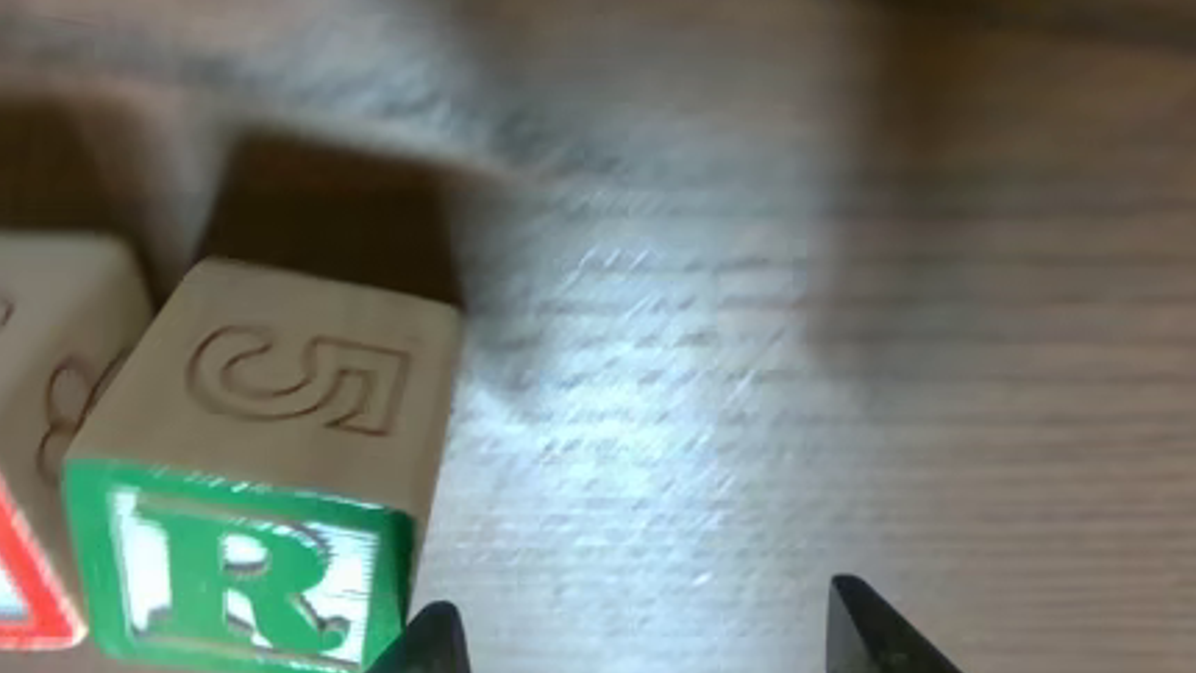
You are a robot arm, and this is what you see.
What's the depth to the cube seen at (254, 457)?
80 millimetres
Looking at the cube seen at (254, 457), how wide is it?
31 millimetres
